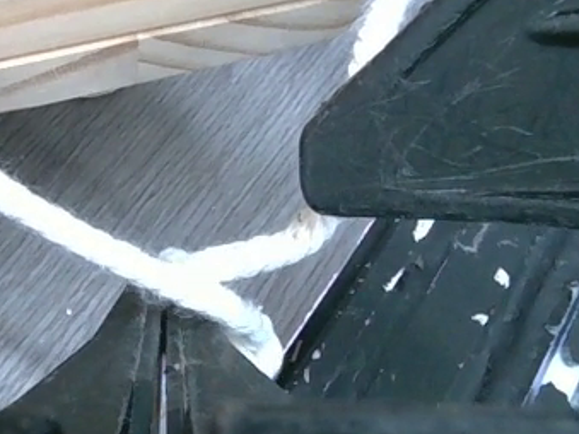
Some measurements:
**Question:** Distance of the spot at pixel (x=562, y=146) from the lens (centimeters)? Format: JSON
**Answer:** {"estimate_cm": 9.2}

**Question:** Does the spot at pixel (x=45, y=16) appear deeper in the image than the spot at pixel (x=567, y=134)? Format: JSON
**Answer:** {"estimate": true}

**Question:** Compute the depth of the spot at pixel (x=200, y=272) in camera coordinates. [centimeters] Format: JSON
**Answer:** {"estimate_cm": 12.6}

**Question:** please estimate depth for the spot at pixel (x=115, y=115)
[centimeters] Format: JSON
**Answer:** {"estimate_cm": 24.0}

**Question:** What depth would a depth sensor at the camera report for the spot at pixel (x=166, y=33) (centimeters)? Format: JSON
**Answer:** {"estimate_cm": 13.8}

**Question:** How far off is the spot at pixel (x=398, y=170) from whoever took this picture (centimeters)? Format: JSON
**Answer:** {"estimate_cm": 9.8}

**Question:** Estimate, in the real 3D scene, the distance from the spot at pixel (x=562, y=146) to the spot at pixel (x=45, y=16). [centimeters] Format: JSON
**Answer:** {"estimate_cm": 8.2}

